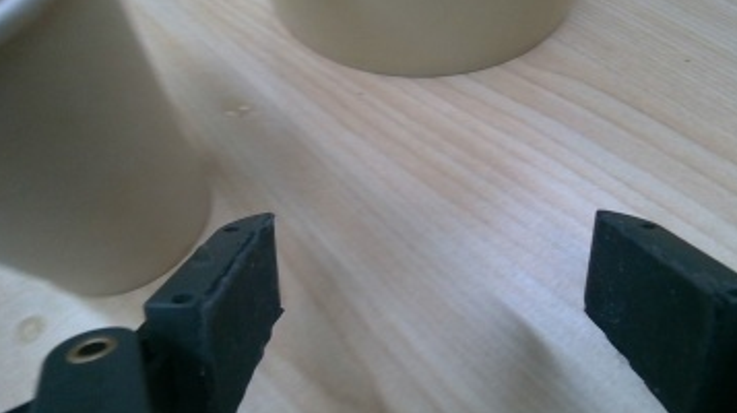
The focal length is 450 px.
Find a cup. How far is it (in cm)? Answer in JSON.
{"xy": [399, 15], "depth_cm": 14.4}
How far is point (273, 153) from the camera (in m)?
0.150
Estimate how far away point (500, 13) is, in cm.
14.7
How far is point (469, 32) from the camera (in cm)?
15.0
